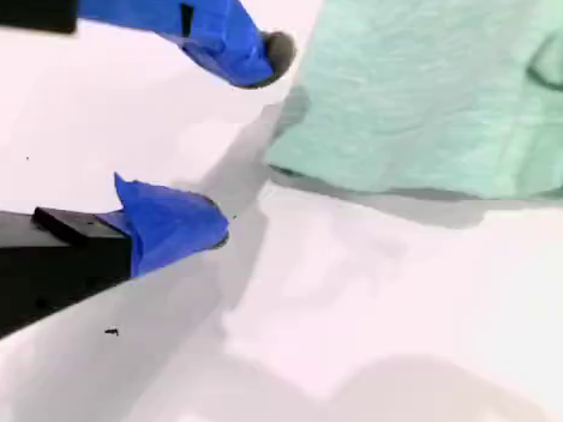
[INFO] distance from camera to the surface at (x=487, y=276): 4.5in
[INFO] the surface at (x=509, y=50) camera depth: 5.4in
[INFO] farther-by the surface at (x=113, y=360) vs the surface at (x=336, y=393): 1.4in
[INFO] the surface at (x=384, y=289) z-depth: 4.9in
